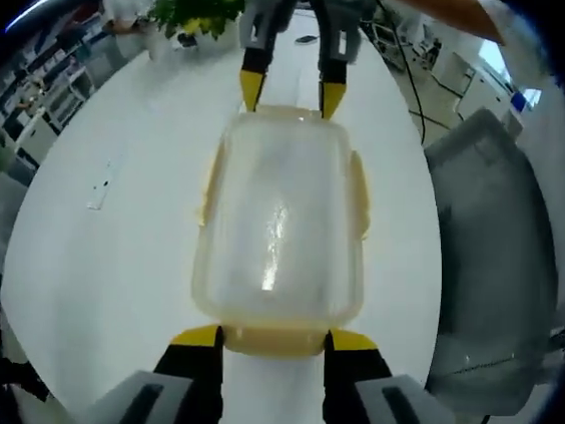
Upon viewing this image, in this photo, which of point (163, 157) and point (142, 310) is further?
point (163, 157)

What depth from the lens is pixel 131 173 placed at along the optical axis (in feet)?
1.010

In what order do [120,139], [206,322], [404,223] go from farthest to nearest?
[120,139] → [404,223] → [206,322]

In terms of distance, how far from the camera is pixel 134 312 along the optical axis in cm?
20.8

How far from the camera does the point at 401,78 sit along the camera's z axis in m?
2.004

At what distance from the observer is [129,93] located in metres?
0.467

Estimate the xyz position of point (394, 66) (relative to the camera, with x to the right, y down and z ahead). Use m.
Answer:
(1.609, -2.121, 2.184)

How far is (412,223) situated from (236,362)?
0.974ft

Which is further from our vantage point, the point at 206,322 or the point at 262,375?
the point at 206,322

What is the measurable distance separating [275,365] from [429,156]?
0.434m

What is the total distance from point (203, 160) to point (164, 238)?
0.439 ft

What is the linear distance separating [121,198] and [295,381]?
1.235 feet

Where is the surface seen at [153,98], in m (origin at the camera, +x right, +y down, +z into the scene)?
(-0.332, -0.308, 0.423)

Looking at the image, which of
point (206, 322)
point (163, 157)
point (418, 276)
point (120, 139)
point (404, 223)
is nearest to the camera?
point (206, 322)

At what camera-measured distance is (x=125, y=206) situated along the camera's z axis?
0.911ft

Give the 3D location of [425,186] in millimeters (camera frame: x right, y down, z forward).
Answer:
(242, -47, 298)

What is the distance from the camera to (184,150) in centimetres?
32.4

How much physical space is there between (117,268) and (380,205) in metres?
0.394

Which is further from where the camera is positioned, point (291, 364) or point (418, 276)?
point (418, 276)

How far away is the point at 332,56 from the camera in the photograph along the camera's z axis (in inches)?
5.45

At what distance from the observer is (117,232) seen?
0.848ft

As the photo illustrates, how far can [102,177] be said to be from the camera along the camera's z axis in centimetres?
31.0

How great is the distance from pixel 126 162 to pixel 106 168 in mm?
62
